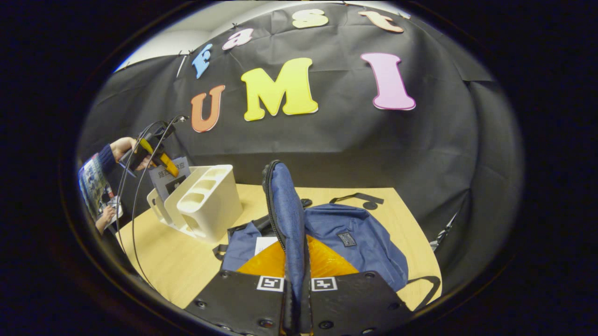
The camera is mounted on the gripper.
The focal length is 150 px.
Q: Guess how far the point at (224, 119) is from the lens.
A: The distance between the lens and the point at (224, 119) is 67.0 cm.
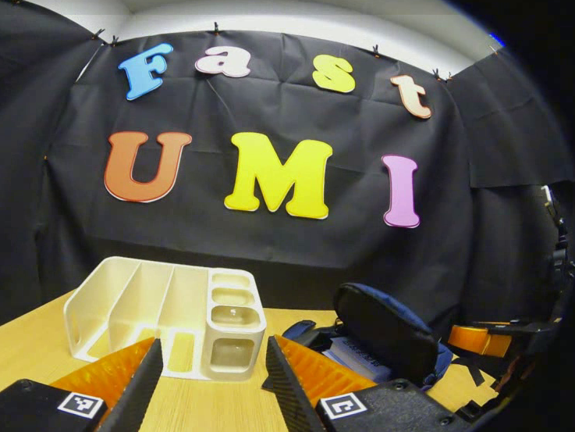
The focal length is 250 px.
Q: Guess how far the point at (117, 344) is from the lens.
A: The distance between the lens and the point at (117, 344) is 28.7 cm.
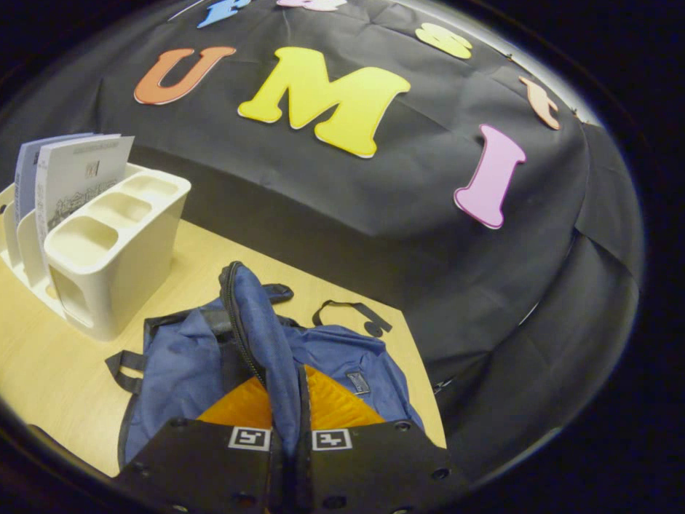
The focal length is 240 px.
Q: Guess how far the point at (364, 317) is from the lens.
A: The distance between the lens and the point at (364, 317) is 55.3 cm.
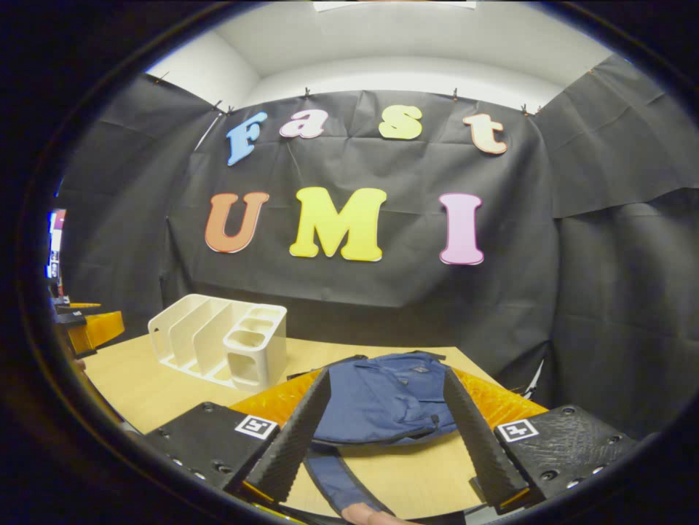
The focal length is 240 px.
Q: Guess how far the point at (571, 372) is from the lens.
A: The distance between the lens and the point at (571, 372) is 44.2 cm.
